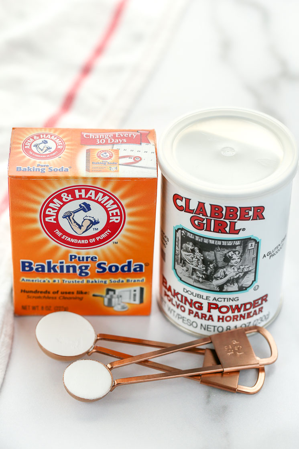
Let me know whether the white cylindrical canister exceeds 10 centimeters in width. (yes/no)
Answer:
no
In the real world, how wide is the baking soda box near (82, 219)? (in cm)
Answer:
7.5
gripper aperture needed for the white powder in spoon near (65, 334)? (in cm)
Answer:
3.2
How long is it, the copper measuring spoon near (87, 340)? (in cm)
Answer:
12.3
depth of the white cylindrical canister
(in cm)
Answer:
43.7
